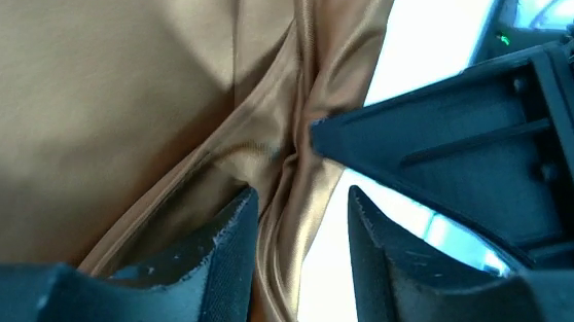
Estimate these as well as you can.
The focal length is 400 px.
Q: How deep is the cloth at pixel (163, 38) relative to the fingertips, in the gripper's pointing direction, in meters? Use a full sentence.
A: The remaining forward travel before the fingers are even with the cloth at pixel (163, 38) is 0.013 meters.
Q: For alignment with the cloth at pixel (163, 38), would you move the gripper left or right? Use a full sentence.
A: To line up with the cloth at pixel (163, 38), the gripper must shift left.
